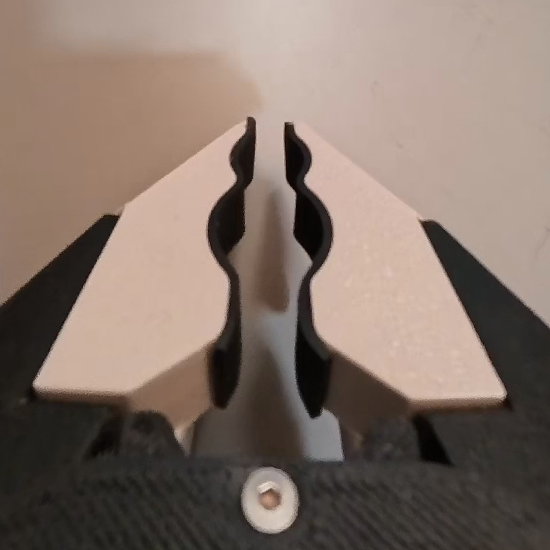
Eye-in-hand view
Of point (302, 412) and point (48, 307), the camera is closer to point (48, 307).
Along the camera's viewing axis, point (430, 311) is 3.1 in out.
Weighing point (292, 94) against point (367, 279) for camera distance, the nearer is point (367, 279).
